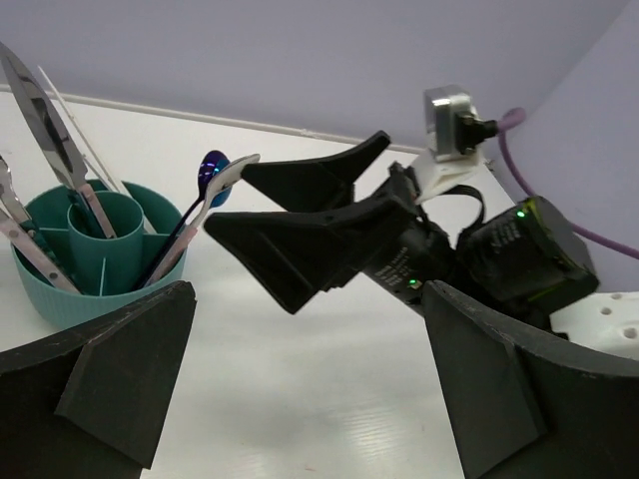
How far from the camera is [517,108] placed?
0.92 metres

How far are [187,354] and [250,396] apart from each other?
0.264 ft

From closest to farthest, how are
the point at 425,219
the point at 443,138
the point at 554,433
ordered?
the point at 554,433
the point at 443,138
the point at 425,219

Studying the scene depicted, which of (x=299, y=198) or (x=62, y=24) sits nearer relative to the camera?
(x=299, y=198)

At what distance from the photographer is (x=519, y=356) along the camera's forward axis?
7.9 centimetres

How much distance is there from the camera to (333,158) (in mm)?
310

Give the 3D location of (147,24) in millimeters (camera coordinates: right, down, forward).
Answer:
(-264, -332, 582)

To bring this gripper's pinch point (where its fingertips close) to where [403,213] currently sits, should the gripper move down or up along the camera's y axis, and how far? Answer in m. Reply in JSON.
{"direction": "up", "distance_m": 0.033}

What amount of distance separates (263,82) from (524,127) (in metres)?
0.67

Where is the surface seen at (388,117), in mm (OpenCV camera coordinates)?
(144, -278, 846)

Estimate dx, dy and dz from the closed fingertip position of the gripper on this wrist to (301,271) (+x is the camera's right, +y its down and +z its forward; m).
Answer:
(-0.007, 0.000, 0.089)

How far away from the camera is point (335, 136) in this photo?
0.82m

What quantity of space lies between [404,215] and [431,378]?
371 mm

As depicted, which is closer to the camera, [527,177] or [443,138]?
[443,138]

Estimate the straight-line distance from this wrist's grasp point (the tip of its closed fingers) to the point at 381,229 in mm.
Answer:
78

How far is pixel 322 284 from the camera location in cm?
23.6

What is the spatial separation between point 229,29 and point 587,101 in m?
0.76

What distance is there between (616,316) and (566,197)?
0.71 m

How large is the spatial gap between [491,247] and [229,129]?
0.57 meters

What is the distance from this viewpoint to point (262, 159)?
0.68 m

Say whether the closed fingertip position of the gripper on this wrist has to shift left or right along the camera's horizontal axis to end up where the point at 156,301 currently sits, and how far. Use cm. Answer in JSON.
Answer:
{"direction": "left", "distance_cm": 4.5}

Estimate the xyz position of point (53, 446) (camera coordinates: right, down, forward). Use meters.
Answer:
(-0.052, 0.039, 0.074)

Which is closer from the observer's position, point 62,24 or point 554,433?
point 554,433

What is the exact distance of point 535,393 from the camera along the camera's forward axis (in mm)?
73

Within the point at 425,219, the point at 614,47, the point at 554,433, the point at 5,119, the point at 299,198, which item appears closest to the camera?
the point at 554,433

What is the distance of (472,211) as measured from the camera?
2.703 ft

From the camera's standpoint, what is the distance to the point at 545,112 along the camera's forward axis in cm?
92.3
